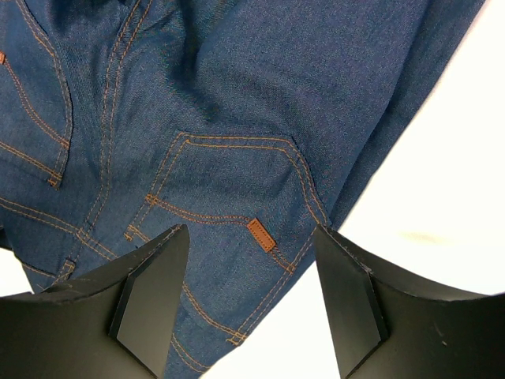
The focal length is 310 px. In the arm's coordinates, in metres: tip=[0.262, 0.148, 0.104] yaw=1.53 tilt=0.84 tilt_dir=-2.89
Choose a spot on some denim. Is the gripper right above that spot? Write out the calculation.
Denim: pixel (211, 116)
Where the gripper would land: (292, 206)
Offset right in the image ≈ -0.062 m
Offset up in the image ≈ 0.073 m
Image right, in the arm's axes = (cos(yaw), sin(yaw)) = (cos(1.53), sin(1.53)) = (0.041, 0.999)
Image up, in the arm's axes = (-sin(yaw), cos(yaw)) = (-0.999, 0.041)
Move = offset right × image right + offset up × image up = -0.062 × (0.041, 0.999) + 0.073 × (-0.999, 0.041) = (-0.075, -0.059) m
Target = tip + move = (0.262, 0.148) + (-0.075, -0.059) = (0.187, 0.089) m
Distance to move = √((-0.075)² + (-0.059)²) = 0.095 m
Lined up (within 0.02 m)? 0.095 ≥ 0.02, so no
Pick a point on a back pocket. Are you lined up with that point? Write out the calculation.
Back pocket: pixel (35, 106)
Where the gripper would land: (292, 206)
Offset right in the image ≈ -0.248 m
Offset up in the image ≈ 0.092 m
Image right, in the arm's axes = (cos(yaw), sin(yaw)) = (cos(1.53), sin(1.53)) = (0.041, 0.999)
Image up, in the arm's axes = (-sin(yaw), cos(yaw)) = (-0.999, 0.041)
Move = offset right × image right + offset up × image up = -0.248 × (0.041, 0.999) + 0.092 × (-0.999, 0.041) = (-0.102, -0.244) m
Target = tip + move = (0.262, 0.148) + (-0.102, -0.244) = (0.160, -0.096) m
Distance to move = √((-0.102)² + (-0.244)²) = 0.264 m
Lined up (within 0.02 m)? 0.264 ≥ 0.02, so no
